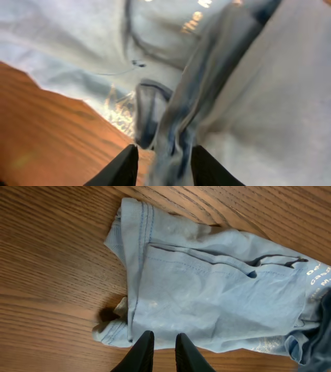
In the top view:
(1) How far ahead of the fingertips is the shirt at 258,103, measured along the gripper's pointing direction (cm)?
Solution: 4.4
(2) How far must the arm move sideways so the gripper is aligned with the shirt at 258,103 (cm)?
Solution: right by 7.4
